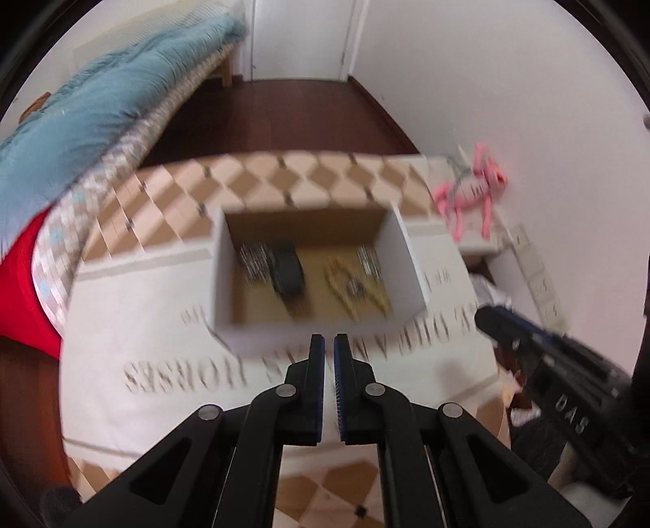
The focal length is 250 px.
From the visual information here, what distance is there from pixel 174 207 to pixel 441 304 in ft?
1.256

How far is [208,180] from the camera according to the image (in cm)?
33.1

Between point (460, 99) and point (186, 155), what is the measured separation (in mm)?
1306

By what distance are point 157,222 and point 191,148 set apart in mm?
1078

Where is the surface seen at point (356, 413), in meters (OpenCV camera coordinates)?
(0.009, 0.041, 0.067)

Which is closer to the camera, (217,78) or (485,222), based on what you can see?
(485,222)

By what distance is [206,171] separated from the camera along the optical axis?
1.116ft

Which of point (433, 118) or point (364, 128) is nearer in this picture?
point (433, 118)

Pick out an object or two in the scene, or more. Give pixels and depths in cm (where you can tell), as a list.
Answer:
- tablecloth (142, 325): 21.8 cm
- open white cardboard box (321, 331)
- black watch (289, 270): 21.4 cm

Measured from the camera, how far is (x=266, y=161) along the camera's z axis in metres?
0.364

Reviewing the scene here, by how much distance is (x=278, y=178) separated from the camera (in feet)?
1.139

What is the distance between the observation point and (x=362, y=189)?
0.360m

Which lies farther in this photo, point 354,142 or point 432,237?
point 354,142

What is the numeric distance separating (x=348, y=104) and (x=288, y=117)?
1.735 ft

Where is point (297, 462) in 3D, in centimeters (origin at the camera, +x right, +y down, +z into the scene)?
(-2.6, 17.2, 18.1)

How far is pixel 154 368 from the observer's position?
20.0cm

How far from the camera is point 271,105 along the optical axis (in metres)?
1.364

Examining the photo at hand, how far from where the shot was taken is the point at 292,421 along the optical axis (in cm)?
6.4
